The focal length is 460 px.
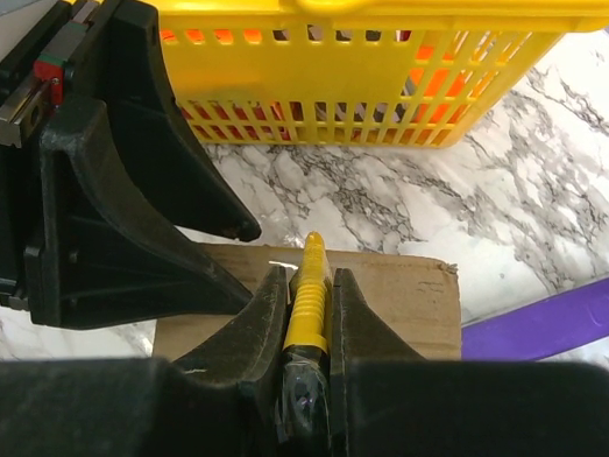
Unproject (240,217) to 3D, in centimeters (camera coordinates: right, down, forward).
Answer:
(-3.2, -0.6, 23.5)

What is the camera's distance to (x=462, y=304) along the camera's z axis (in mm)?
388

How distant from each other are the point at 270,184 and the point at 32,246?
284 mm

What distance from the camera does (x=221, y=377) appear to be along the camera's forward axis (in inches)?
2.79

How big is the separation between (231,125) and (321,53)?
0.465 feet

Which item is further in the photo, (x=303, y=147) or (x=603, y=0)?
(x=303, y=147)

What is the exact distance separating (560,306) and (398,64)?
219mm

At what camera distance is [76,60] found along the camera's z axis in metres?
0.142

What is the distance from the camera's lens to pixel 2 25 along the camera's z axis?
12.7cm

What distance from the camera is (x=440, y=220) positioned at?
0.406 metres

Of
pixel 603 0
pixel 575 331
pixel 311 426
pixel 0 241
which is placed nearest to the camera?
pixel 311 426

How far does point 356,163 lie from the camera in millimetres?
426

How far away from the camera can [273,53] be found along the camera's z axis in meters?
0.259

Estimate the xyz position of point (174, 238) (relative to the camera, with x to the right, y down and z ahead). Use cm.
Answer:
(-4.9, 0.4, 17.6)

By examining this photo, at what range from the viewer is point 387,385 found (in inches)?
1.34

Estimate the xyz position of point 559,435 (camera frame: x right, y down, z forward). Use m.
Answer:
(0.018, 0.014, 0.031)

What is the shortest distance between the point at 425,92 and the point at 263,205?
0.186m

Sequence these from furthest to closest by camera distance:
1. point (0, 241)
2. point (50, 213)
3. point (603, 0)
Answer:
1. point (603, 0)
2. point (0, 241)
3. point (50, 213)

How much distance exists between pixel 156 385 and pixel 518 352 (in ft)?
1.132

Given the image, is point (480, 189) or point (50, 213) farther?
point (480, 189)

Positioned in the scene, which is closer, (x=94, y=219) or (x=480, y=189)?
(x=94, y=219)

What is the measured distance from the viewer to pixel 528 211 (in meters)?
0.401

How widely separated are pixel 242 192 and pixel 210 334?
225 mm
